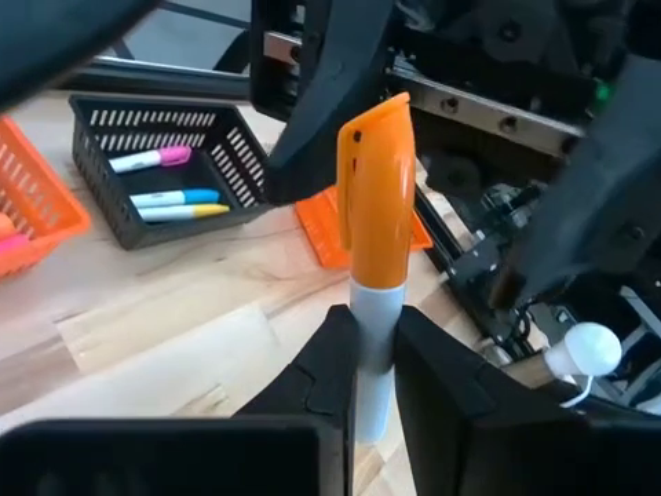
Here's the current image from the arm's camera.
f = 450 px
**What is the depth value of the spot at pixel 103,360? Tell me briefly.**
10.8in or so.

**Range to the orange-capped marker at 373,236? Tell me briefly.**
It's roughly 3.5in from the lens.

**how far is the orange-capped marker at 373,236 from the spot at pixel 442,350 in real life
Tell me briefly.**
I'd say 1.0in.

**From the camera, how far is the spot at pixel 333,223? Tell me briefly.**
Roughly 17.2in from the viewpoint.

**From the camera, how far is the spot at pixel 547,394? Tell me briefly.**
Its depth is about 22.1in.

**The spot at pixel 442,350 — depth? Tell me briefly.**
3.1in.

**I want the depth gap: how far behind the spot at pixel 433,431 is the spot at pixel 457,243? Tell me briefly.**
Estimated 23.8in.

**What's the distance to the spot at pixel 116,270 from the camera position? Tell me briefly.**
12.3in from the camera.

